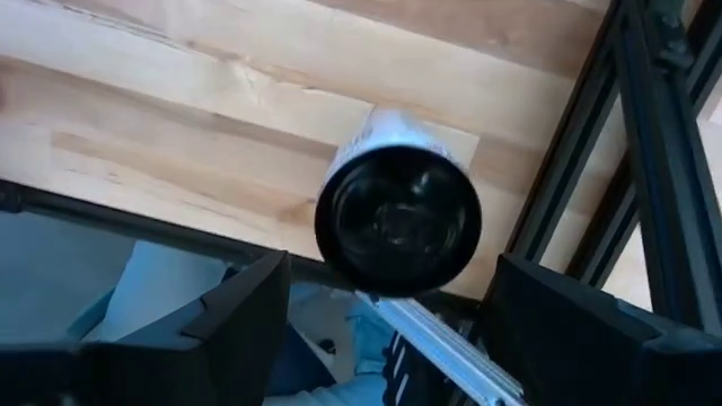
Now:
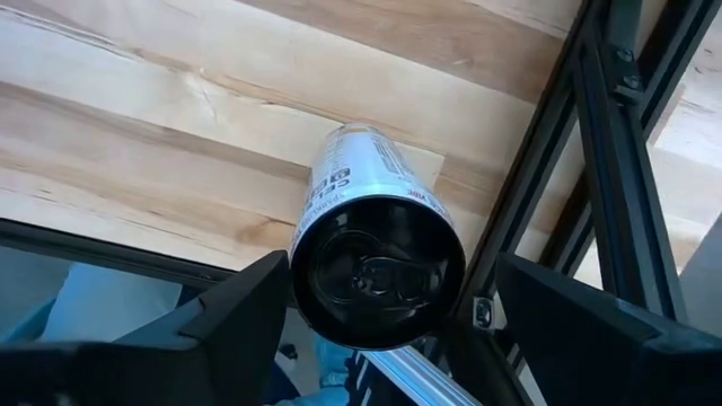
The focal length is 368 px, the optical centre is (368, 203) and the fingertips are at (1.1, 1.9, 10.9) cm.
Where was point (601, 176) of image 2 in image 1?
[645, 151]
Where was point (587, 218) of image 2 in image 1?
[630, 201]
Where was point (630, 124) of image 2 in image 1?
[675, 91]
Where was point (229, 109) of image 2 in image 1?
[272, 95]
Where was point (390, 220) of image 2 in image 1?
[408, 171]
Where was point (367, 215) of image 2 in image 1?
[386, 166]
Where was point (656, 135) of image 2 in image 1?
[710, 111]
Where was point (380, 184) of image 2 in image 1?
[399, 136]
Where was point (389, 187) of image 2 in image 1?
[408, 139]
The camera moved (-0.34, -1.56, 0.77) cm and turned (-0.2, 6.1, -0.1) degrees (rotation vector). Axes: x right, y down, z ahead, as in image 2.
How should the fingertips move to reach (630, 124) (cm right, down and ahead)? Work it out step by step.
Same point in image 1: (675, 91)
Lens distortion: small
Without the rotation = (675, 91) rotated by (0.2, -6.1, 0.1) degrees = (614, 99)
Parallax in y = 99 - 124 = -25 px
Pixels from centre = 99 - 203 = -104 px
Depth = (focal length * move down - pixels from centre * move ahead) / parallax = (368 * (-1.56) - (-104) * 0.77) / (-25) = (-574.08 - (-80.08)) / (-25) = -494 / (-25) = 19.8 cm
Right of the camera ≈ 14.3 cm
Down from the camera ≈ -4.3 cm
From the fingertips = (right, down, depth) - fingertips = (14.3, -4.3, 19.8) - (1.1, 1.9, 10.9) = (13.2, -6.2, 8.9) cm
Would the fingertips close on that exact spot? no
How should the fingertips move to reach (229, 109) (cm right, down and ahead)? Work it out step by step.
Same point in image 1: (272, 95)
Lens distortion: small
Without the rotation = (272, 95) rotated by (0.2, -6.1, 0.1) degrees = (229, 90)
Parallax in y = 90 - 109 = -19 px
Pixels from centre = 90 - 203 = -113 px
Depth = (focal length * move down - pixels from centre * move ahead) / parallax = (368 * (-1.56) - (-113) * 0.77) / (-19) = (-574.08 - (-87.01)) / (-19) = -487.07 / (-19) = 25.6 cm
Right of the camera = (x - centre x) * depth / focal length = (229 - 368) * 25.6 / 368 = -9.7 cm
Down from the camera = (y - centre y) * depth / focal length = (109 - 203) * 25.6 / 368 = -6.5 cm
From the fingertips = (right, down, depth) - fingertips = (-9.7, -6.5, 25.6) - (1.1, 1.9, 10.9) = (-10.8, -8.4, 14.7) cm
Would the fingertips close on that exact spot? no
